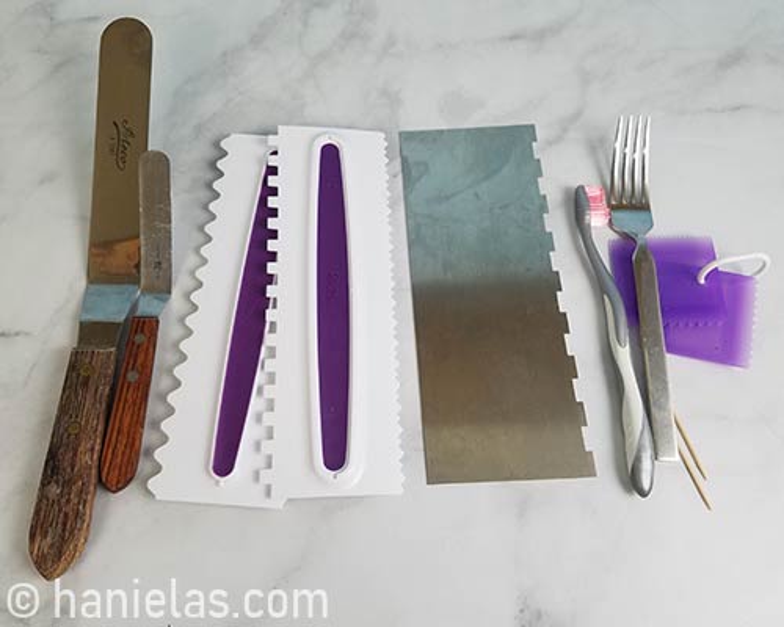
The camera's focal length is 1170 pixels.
Guess how far the small offset spatula at (141, 326) is from the lens. Close to 66.9 cm.
Give me a length estimate for the fork at (645, 270). I'd guess 21.2 cm.
I'd like the real length of the offset spatula at (101, 300), please. close to 32.6 cm
Checking: how far is the offset spatula at (101, 300) from my camera right now? 68.4 cm.
camera to the toothbrush at (618, 342) distance pls Approximately 68.4 cm.
